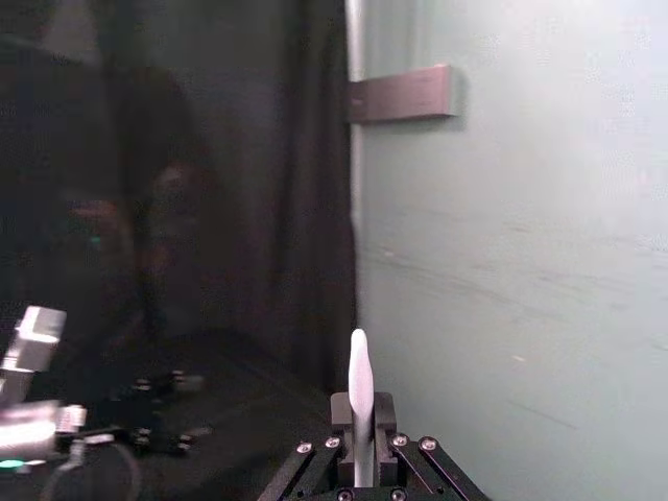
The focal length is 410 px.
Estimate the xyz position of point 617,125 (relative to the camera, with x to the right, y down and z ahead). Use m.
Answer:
(0.412, -0.182, 0.591)

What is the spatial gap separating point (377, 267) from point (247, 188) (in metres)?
0.35

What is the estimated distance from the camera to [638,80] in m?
0.56

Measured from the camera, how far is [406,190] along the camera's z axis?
0.89 meters

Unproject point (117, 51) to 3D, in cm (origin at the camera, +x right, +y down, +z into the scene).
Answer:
(-39.7, -36.7, 74.9)

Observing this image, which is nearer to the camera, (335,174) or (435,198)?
(435,198)

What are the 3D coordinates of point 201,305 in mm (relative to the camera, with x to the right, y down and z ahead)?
(-306, 126, 956)

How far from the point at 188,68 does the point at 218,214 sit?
0.30m

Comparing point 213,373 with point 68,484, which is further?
point 213,373

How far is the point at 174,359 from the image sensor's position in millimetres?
824

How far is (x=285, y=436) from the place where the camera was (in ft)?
1.96

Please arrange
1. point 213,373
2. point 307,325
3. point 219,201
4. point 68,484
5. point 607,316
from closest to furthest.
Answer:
point 68,484
point 607,316
point 213,373
point 219,201
point 307,325

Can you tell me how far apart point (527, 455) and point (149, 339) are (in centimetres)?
81.1

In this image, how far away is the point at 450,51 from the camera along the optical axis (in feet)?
2.51

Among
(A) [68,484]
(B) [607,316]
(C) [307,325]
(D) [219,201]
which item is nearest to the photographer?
(A) [68,484]

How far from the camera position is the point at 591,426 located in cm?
67.8

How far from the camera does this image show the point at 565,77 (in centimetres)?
63.1

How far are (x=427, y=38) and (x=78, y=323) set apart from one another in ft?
2.94

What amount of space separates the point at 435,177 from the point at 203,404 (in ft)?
1.98

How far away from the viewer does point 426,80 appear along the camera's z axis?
2.522 feet

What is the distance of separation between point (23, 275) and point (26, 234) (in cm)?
7.8

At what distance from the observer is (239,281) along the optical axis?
38.41 inches

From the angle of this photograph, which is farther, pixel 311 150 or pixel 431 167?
pixel 311 150
